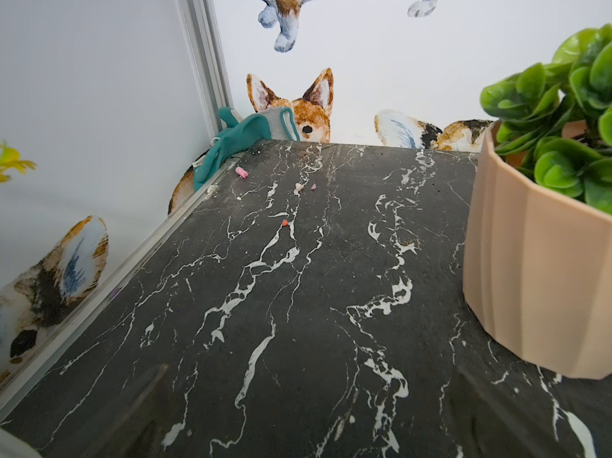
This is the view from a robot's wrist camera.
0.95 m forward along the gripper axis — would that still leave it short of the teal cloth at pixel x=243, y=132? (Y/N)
N.
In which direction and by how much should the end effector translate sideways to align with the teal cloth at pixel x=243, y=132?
Roughly 4.4 in to the left.
